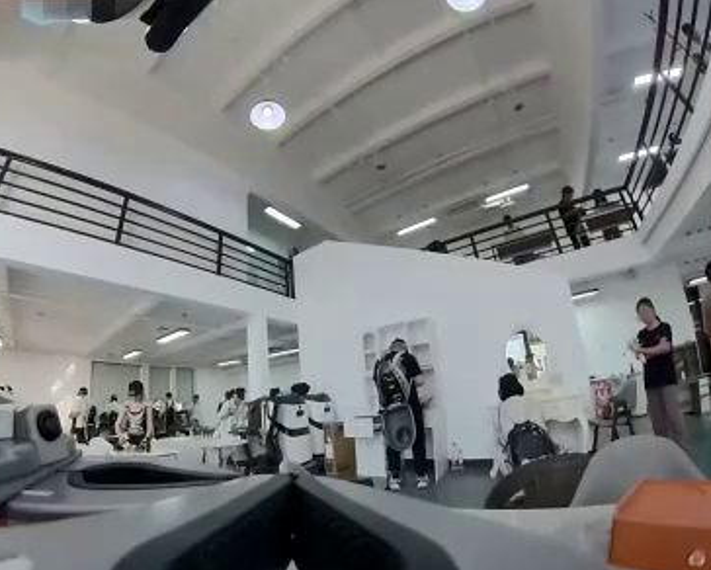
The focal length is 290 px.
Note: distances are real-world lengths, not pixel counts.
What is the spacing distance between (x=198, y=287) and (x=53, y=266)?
1.697 meters

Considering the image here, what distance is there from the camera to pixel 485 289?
348.5cm

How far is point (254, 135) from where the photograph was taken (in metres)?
5.488

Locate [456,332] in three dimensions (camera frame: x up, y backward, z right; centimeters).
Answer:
(-54.1, -346.7, 119.7)

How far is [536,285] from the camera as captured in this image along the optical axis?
3248mm

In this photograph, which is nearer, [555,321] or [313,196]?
[555,321]

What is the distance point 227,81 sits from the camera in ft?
14.153

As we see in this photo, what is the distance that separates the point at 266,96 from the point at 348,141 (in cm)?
193.7

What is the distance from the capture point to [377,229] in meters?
8.864

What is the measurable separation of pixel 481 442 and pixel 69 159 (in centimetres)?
588.2

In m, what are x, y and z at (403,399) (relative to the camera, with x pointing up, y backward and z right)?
(-1.051, -2.651, 0.472)

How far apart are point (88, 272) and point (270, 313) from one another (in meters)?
2.582

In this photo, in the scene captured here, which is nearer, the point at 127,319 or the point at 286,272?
the point at 127,319

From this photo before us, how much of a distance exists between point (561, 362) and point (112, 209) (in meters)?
5.355

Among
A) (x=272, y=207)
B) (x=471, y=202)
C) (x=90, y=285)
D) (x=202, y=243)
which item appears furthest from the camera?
(x=471, y=202)

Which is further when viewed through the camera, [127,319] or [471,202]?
[471,202]

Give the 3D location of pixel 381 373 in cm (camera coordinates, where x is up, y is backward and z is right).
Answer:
(-85.5, -281.1, 27.3)

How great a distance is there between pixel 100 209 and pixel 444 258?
4231 mm

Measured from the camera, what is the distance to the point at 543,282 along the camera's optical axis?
10.589ft

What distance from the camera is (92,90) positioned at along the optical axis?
289.0 cm

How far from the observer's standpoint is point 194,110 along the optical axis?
438.8cm

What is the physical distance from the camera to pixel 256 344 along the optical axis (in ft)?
13.054

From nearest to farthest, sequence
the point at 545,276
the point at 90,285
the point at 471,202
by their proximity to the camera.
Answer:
the point at 90,285
the point at 545,276
the point at 471,202
